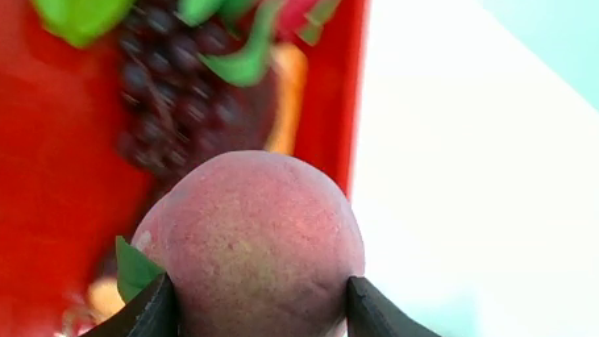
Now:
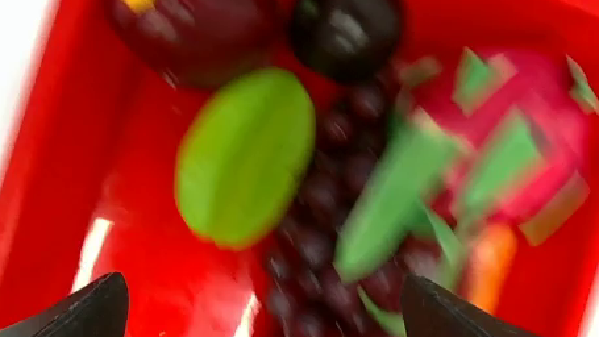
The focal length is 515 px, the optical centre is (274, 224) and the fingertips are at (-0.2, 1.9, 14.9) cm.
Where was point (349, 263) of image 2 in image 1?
[192, 13]
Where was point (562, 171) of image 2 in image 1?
out of view
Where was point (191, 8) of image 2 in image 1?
out of view
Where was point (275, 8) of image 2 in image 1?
out of view
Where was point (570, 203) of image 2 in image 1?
out of view
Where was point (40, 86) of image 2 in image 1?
out of view
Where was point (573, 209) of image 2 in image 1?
[336, 3]
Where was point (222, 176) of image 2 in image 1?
out of view
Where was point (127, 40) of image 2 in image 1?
out of view
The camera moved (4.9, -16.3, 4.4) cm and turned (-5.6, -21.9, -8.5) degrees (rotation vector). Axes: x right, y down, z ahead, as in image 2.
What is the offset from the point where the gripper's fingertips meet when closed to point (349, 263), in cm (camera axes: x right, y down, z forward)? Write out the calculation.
Same point in image 1: (192, 13)
Lens distortion: small
Without the rotation = (192, 13) rotated by (5.6, 21.9, 8.5) degrees = (431, -50)
Shift in y = -50 − 263 = -313 px
Pixels from centre = -50 − 224 = -274 px
Depth = (focal length × move down − pixels from centre × move ahead) ÷ shift = (515 × (-16.3) − (-274) × 4.4) ÷ (-313) = (-8394.5 − (-1205.6)) ÷ (-313) = -7188.9 ÷ (-313) = 23.0 cm
Right of the camera = (x − centre x) × depth ÷ focal length = (349 − 274) × 23.0 ÷ 515 = 3.3 cm
Down from the camera = (y − centre y) × depth ÷ focal length = (263 − 224) × 23.0 ÷ 515 = 1.7 cm
Offset = (right, down, depth) − fingertips = (3.3, 1.7, 23.0) − (-0.2, 1.9, 14.9) = (3.5, -0.2, 8.1) cm
Would closing now pinch that exact spot? no
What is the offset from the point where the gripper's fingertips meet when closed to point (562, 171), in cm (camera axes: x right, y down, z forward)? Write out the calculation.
Same point in image 1: out of view, so can't triangulate
Estimated depth ≈ 23.4 cm
Right of the camera = (x − centre x) × depth ÷ focal length = (562 − 274) × 23.4 ÷ 515 = 13.1 cm
Down from the camera = (y − centre y) × depth ÷ focal length = (171 − 224) × 23.4 ÷ 515 = -2.4 cm
Offset = (right, down, depth) − fingertips = (13.1, -2.4, 23.4) − (-0.2, 1.9, 14.9) = (13.3, -4.3, 8.5) cm
Would closing now pinch that exact spot? no
